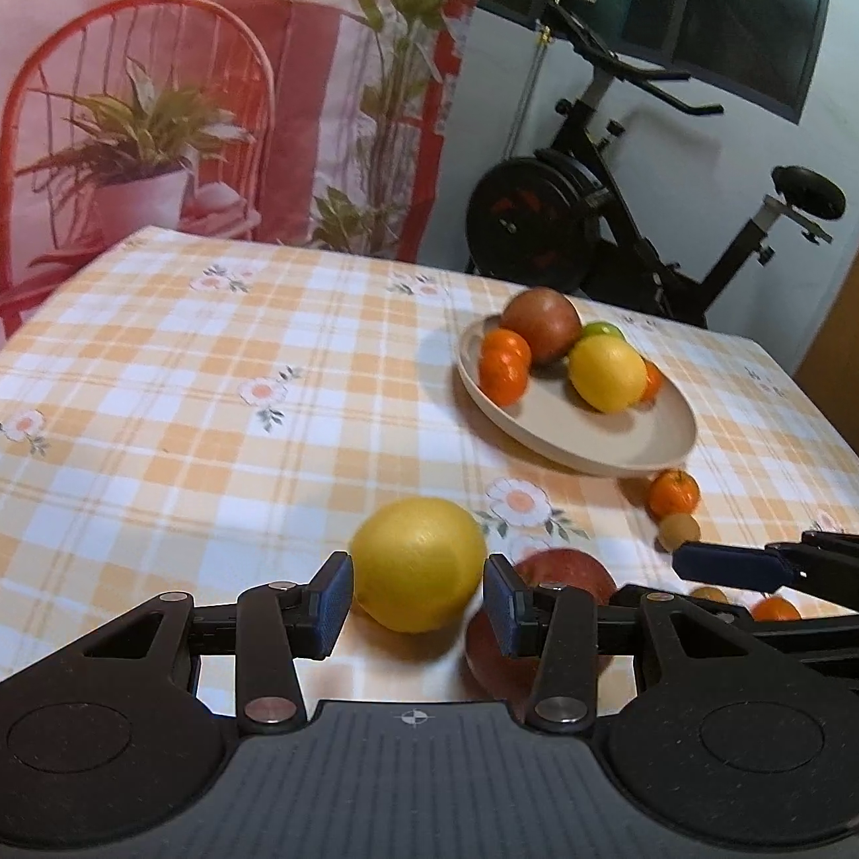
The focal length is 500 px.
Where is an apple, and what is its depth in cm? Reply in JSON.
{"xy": [508, 678], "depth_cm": 15.2}
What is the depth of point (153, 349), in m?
0.325
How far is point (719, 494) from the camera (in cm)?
32.4
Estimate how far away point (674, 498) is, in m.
0.277
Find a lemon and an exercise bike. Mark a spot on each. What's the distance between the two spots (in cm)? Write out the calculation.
Lemon: pixel (419, 553), depth ≈ 18.4 cm
Exercise bike: pixel (537, 213), depth ≈ 130.5 cm
Offset across the image ≈ 81.1 cm
Depth offset = 130.5 - 18.4 = 112.1 cm
Total distance = √(offset across the image² + depth offset²) = √(81.1² + 112.1²) = 138.4 cm
